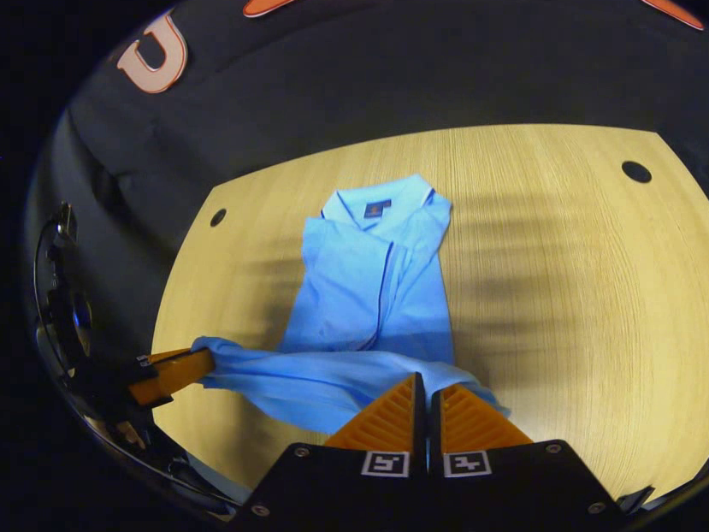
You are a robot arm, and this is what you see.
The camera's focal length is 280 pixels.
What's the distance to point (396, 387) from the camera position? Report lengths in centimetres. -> Point (396, 387) has a depth from the camera of 12.5 cm.
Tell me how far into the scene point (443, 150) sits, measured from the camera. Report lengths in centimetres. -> From the lens, point (443, 150) is about 42.0 cm away.
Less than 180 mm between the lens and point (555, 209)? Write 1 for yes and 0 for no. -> 0
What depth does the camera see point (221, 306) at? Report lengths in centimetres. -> Looking through the camera, point (221, 306) is about 45.3 cm away.
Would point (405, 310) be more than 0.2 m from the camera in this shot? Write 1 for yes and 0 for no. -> 1
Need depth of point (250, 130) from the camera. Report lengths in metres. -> From where the picture was taken, point (250, 130) is about 0.481 m away.
